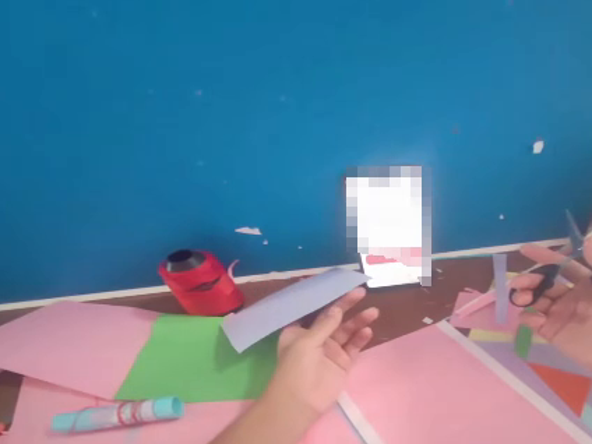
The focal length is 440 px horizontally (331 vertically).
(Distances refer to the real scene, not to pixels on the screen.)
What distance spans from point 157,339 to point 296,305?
0.162m

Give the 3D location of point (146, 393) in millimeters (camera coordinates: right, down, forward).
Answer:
(-146, 213, 402)

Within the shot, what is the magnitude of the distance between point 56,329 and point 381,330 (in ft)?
1.191

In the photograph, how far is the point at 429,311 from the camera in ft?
1.443

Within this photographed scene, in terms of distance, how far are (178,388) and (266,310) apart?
0.131m

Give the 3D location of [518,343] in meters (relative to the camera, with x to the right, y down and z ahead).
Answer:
(0.209, 0.144, 0.367)

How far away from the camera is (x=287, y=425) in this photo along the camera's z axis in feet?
0.979

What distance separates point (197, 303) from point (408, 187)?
10.76 inches

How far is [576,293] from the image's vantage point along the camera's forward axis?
32.8 centimetres

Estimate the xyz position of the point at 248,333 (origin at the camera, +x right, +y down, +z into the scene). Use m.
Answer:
(-0.047, 0.138, 0.410)

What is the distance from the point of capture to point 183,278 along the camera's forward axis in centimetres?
46.5

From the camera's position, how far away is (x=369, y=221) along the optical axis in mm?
464

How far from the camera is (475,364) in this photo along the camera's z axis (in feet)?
1.162

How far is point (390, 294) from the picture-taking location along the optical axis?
0.483m

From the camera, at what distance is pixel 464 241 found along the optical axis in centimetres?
50.5

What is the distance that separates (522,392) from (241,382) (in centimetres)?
26.1

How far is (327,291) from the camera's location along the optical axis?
452 mm
